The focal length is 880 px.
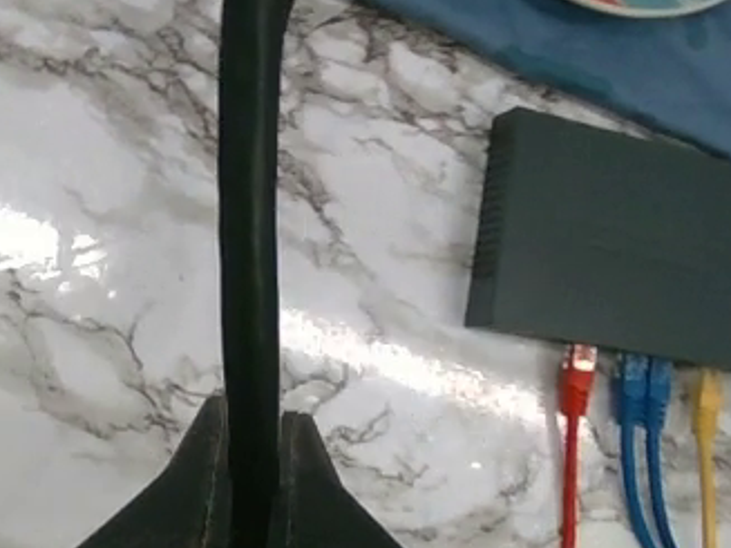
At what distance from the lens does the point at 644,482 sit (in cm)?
43.5

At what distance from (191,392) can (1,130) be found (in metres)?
0.129

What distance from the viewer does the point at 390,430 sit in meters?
0.389

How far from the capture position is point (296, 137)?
0.382 metres

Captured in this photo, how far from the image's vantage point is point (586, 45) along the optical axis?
0.424 meters

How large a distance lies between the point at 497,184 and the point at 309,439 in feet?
0.942

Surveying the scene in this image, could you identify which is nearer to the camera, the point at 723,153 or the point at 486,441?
the point at 486,441

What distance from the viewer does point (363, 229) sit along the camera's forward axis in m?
0.391

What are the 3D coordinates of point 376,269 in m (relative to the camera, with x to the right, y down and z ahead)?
(0.005, -0.002, 0.392)

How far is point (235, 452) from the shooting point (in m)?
0.109

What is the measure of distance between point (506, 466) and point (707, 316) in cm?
12.0

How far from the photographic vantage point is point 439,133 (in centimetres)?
40.7

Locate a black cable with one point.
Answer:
[244, 220]

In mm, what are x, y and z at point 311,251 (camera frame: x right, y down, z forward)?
(-24, -9, 381)

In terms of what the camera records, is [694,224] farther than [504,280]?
Yes

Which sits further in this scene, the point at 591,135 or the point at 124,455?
the point at 591,135

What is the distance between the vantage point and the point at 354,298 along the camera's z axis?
387mm

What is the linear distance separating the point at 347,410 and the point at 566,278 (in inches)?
4.48
